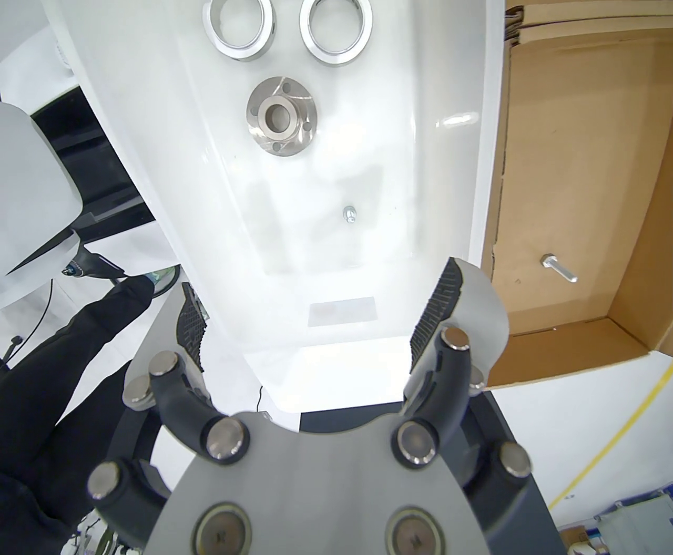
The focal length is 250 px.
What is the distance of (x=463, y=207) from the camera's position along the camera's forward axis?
0.159 metres

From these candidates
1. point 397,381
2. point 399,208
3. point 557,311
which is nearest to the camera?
point 399,208

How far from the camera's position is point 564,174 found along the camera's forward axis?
21.5 centimetres

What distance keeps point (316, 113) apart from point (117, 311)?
1015mm

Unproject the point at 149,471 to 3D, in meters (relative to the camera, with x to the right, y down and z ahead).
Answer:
(-0.048, 0.056, 0.067)

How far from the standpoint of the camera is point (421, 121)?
0.650ft

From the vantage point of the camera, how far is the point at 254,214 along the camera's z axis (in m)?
0.248

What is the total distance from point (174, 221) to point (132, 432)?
13.2 cm

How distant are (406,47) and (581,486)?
4560 mm

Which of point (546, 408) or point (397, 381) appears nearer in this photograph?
point (397, 381)

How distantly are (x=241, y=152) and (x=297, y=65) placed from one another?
0.263 feet

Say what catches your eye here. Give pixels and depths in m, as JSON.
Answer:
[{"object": "small screw", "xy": [350, 213], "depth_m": 0.239}, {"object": "open box", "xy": [551, 158], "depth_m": 0.209}, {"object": "flange", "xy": [293, 134], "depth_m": 0.193}]

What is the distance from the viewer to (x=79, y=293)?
4.032 feet

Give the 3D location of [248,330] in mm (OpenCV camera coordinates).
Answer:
(-66, 54, 222)

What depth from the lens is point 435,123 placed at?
197mm

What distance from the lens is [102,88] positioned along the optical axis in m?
0.125

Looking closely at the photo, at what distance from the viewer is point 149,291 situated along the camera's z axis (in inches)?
40.24

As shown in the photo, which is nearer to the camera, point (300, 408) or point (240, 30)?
point (240, 30)
